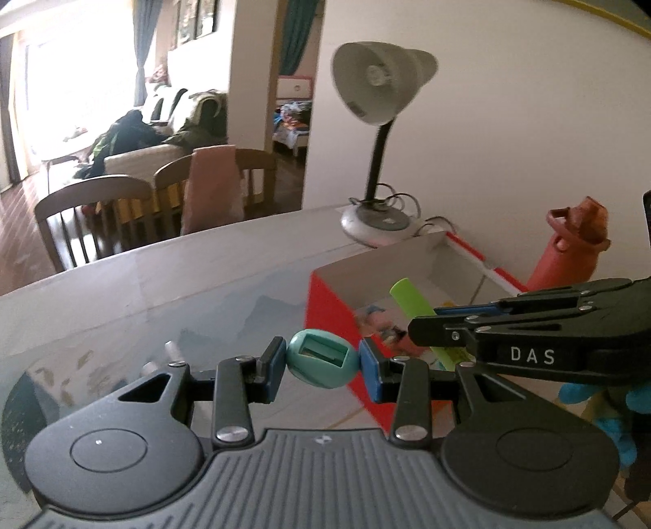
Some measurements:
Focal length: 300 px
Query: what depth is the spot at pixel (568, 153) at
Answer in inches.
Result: 16.7 in
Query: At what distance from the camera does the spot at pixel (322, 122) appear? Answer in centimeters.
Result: 102.9 cm
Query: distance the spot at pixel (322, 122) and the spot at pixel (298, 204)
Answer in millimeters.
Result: 1408 mm
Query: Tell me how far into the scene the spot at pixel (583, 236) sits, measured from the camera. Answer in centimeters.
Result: 31.9 cm
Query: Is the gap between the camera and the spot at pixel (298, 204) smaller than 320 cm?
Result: yes
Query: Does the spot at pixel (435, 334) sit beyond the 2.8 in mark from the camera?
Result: yes
